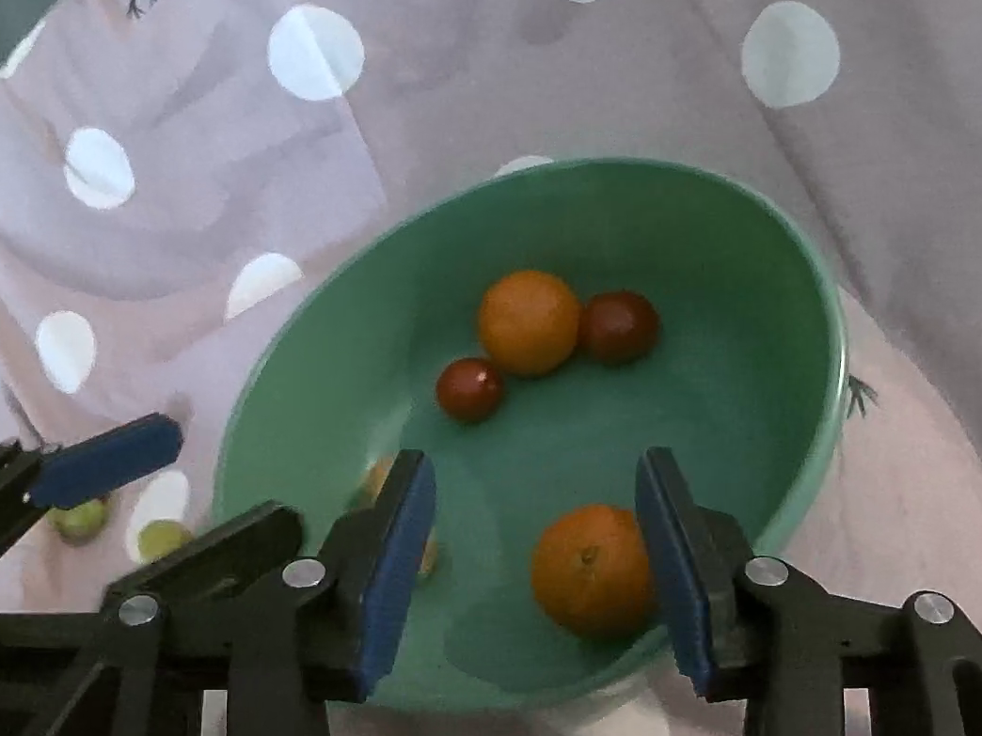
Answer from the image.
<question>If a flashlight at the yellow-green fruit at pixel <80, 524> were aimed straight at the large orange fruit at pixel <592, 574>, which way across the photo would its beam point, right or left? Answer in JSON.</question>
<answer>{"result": "right"}</answer>
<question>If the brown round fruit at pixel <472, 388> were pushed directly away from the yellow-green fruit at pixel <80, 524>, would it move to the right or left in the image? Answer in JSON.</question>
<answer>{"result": "right"}</answer>
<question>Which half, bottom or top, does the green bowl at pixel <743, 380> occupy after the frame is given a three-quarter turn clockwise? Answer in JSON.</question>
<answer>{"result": "top"}</answer>
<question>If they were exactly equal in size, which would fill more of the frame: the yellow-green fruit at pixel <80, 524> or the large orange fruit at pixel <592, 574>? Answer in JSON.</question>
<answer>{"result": "the large orange fruit"}</answer>
